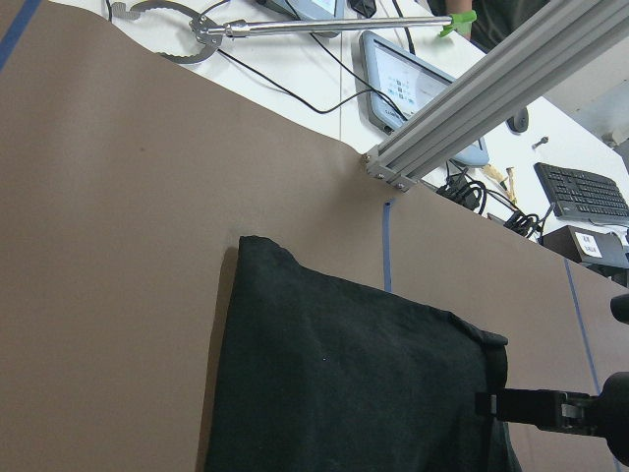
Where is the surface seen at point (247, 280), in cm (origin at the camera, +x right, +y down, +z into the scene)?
(-5.7, 3.5, 38.5)

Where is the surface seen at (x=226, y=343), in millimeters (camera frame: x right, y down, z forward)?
(-70, 83, 362)

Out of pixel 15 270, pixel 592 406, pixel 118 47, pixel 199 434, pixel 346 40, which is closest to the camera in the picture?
pixel 15 270

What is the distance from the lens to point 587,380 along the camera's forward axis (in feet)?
2.136

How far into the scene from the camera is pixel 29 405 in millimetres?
278

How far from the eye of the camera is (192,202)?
0.404 m

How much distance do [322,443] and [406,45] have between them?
86.4 centimetres

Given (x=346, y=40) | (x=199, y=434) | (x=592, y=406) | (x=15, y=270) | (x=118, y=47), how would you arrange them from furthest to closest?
1. (x=346, y=40)
2. (x=118, y=47)
3. (x=592, y=406)
4. (x=199, y=434)
5. (x=15, y=270)

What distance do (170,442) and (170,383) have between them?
4.0 cm

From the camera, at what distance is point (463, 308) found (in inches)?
22.04

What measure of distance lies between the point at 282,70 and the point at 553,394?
1.899ft

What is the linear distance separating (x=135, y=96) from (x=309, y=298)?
24.2 centimetres

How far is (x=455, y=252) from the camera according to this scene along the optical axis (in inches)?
23.42

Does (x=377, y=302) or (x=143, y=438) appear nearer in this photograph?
(x=143, y=438)

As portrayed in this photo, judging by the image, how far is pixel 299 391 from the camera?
0.368 m

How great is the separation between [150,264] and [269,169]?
16.6 centimetres

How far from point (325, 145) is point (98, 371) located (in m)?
0.340

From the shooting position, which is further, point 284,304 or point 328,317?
point 328,317

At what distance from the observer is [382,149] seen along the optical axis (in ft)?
1.764

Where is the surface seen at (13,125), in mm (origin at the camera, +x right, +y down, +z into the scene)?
(-227, -85, 342)

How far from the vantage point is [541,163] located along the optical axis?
109.1 cm

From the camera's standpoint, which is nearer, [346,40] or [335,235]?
[335,235]

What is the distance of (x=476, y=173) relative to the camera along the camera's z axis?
91.2 cm
